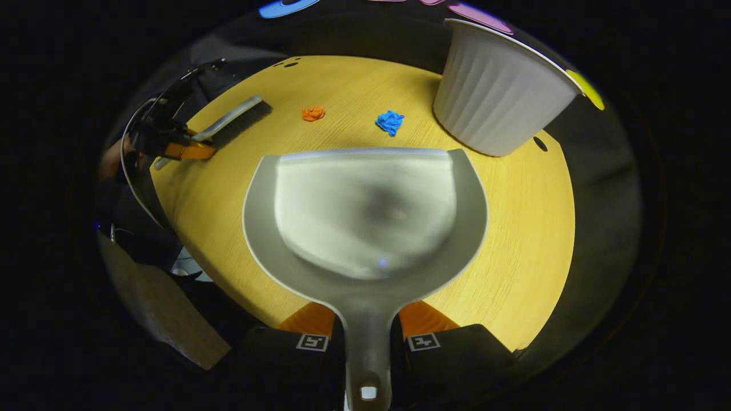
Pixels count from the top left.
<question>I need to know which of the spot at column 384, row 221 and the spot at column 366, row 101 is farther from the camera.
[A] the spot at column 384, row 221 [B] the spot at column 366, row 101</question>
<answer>B</answer>
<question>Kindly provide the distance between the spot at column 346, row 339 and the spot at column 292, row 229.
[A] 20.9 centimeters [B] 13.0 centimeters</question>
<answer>B</answer>
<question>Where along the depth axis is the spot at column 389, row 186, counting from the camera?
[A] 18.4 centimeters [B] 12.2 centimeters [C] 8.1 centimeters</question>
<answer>A</answer>
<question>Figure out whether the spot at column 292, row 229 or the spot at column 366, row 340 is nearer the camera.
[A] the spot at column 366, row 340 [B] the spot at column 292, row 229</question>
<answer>A</answer>
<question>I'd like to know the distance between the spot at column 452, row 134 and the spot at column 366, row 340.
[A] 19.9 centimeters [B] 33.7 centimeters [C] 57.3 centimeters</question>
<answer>B</answer>
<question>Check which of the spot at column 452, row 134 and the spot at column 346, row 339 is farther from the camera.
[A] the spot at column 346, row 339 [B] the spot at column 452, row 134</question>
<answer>B</answer>
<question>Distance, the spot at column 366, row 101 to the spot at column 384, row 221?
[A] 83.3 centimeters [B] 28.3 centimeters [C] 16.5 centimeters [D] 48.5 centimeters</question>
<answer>B</answer>
